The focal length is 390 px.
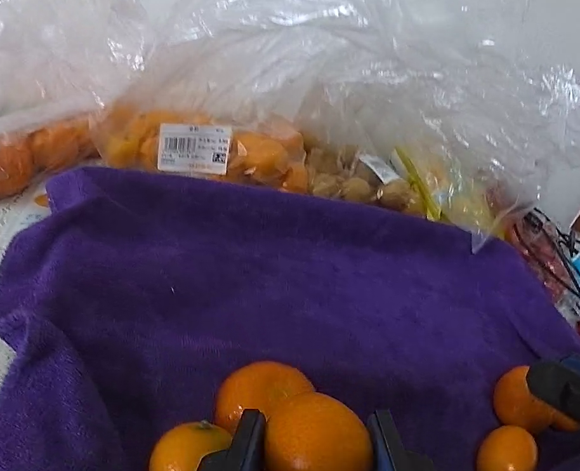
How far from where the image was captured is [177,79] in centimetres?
22.4

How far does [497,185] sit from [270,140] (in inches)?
6.62

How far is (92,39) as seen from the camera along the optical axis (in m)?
0.162

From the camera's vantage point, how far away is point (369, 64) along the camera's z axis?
0.245 m

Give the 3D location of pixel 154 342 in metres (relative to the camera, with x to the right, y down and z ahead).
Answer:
(-0.062, 0.046, 0.163)

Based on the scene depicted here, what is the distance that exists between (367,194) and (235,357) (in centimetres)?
19.3

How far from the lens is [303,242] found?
0.259m

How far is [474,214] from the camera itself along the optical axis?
27.6 centimetres

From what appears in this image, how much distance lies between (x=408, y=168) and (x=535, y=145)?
0.494 ft

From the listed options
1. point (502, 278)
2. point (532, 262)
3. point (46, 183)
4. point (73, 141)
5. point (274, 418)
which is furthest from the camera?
point (532, 262)

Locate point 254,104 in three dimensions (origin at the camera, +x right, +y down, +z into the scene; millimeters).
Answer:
(-26, -94, 266)

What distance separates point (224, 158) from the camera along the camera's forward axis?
28.7 centimetres

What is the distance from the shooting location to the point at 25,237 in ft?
0.493

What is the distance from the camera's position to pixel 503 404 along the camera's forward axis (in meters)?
0.179

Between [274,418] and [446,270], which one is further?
[446,270]

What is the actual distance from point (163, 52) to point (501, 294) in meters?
0.292

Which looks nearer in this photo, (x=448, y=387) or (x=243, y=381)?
(x=243, y=381)

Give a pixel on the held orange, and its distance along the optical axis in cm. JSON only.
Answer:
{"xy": [318, 451], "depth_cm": 8.9}
